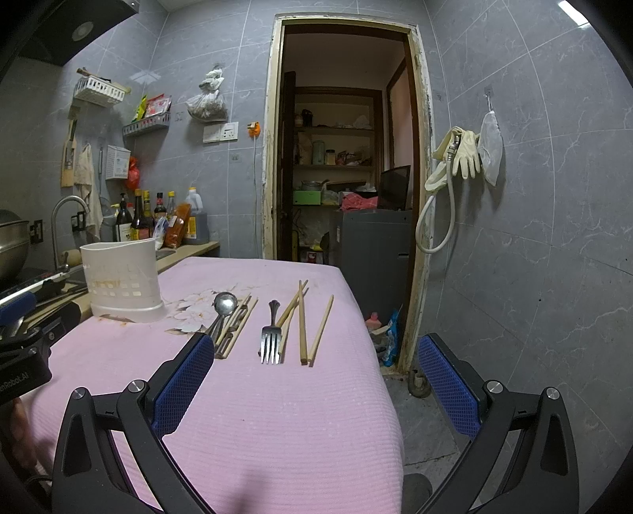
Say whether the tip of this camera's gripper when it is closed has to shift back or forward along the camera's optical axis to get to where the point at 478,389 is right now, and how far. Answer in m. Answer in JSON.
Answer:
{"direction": "back", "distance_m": 0.068}

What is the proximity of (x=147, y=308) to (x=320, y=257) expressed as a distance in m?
1.791

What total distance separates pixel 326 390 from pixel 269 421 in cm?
6.6

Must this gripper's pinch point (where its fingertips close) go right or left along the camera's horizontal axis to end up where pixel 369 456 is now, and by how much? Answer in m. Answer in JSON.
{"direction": "right", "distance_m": 0.041}

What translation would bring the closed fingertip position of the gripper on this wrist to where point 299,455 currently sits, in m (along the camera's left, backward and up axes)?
(0.012, -0.012, -0.108)

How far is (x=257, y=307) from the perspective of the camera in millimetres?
405

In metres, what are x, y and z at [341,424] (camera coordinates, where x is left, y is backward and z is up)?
(-0.023, -0.173, -0.137)

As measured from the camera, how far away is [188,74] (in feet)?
2.709

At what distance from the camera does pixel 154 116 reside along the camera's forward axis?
787mm

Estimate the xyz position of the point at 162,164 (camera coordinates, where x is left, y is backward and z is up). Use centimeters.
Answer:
(73.8, -94.5, 48.5)

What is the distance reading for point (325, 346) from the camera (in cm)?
29.1

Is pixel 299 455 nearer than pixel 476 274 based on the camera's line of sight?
Yes

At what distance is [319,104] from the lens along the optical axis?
6.659 ft

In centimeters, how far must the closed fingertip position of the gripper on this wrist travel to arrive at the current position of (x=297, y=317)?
24.3

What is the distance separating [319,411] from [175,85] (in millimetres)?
1422

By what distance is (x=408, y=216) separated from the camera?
1377 millimetres

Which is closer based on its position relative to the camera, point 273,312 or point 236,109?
point 273,312

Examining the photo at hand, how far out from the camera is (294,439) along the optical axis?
15.7cm

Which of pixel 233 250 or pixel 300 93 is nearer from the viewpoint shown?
pixel 233 250

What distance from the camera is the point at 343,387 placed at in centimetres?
21.9

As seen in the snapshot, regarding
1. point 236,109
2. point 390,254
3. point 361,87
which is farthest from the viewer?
point 361,87

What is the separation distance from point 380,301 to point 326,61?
2168mm

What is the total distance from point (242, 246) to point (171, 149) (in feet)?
2.012

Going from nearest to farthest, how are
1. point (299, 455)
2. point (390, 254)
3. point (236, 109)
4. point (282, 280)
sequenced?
point (299, 455), point (282, 280), point (236, 109), point (390, 254)

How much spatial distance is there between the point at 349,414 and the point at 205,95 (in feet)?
3.899

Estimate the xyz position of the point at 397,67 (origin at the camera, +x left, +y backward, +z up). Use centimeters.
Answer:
(-68.1, -142.2, 161.6)

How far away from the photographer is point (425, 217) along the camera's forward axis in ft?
3.181
